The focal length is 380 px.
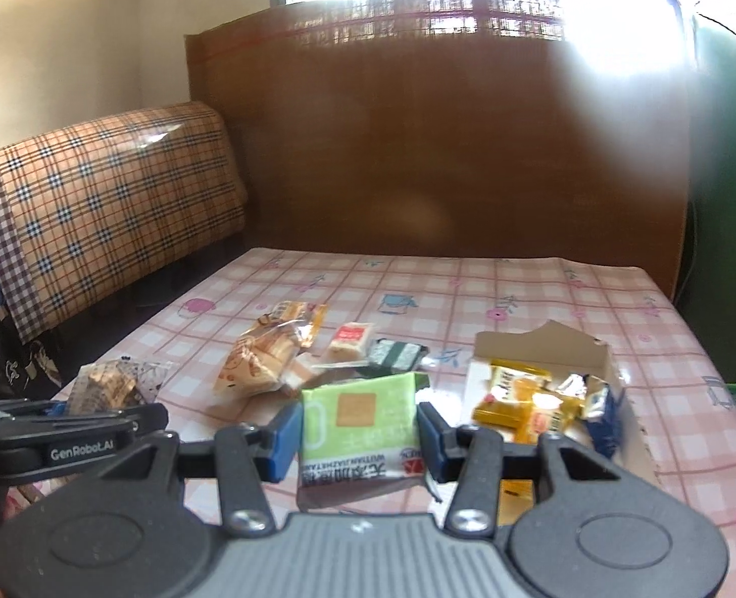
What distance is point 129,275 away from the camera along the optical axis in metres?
0.822

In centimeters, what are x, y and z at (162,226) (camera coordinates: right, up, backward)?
(-55.4, 20.3, -89.9)

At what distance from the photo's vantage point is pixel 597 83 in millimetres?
764

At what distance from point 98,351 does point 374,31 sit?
48.52 inches

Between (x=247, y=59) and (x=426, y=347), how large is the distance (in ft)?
3.753

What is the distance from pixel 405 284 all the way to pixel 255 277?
26.6 centimetres

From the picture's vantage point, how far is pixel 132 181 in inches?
31.54

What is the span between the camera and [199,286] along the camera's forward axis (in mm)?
610

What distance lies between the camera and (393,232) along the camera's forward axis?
1.110m

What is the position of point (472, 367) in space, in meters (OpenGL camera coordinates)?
(0.111, -0.072, -0.383)

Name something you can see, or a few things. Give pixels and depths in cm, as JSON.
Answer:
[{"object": "dark green pack", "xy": [396, 353], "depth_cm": 38.3}, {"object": "green wafer packet", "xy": [361, 423], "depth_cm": 11.7}, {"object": "yellow-orange cracker bag", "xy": [268, 355], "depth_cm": 35.8}, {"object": "small red-and-white pack", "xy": [349, 337], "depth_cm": 38.8}, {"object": "torn cardboard box", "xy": [540, 344], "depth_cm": 37.0}]

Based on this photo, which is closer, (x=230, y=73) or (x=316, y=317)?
(x=316, y=317)

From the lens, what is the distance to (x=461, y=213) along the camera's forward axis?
3.384ft

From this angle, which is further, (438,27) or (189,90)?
(189,90)

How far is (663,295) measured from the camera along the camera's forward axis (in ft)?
1.542

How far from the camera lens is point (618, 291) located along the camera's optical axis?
498 millimetres

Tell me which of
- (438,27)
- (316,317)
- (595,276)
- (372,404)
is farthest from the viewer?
(438,27)

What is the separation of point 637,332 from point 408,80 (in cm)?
88.2
